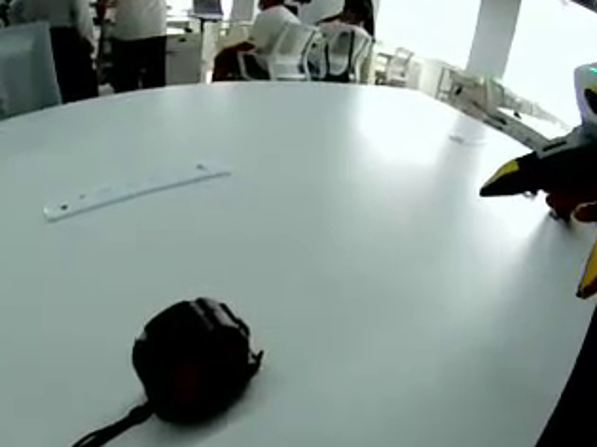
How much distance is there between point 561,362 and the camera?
39.8 centimetres

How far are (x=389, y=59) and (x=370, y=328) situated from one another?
4551 mm

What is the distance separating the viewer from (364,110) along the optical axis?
109.7 cm

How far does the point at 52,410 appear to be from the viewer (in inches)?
9.57

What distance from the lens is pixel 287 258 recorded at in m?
0.45

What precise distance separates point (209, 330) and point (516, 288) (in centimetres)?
44.4

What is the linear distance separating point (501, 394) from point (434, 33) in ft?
15.73

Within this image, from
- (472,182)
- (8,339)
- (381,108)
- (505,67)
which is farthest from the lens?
(505,67)

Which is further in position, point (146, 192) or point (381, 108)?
point (381, 108)

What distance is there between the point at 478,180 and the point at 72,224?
2.553 ft

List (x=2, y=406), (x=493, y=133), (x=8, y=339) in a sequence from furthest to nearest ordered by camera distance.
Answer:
(x=493, y=133), (x=8, y=339), (x=2, y=406)

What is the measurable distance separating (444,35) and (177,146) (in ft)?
14.73

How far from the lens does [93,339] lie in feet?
1.01

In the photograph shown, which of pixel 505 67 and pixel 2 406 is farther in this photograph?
pixel 505 67

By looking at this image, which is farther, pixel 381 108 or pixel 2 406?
pixel 381 108

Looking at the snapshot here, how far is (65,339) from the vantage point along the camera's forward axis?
0.991 ft

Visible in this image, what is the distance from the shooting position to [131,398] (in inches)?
10.61

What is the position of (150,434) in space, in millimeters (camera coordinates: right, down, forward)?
(-106, 151, 248)

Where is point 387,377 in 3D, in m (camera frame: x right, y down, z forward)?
(0.083, 0.133, 0.334)

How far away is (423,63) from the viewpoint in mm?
4295

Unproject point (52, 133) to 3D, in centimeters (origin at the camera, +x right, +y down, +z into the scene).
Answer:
(-48.8, -21.6, 71.0)

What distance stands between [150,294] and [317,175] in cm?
37.1

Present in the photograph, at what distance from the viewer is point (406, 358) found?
0.36 metres
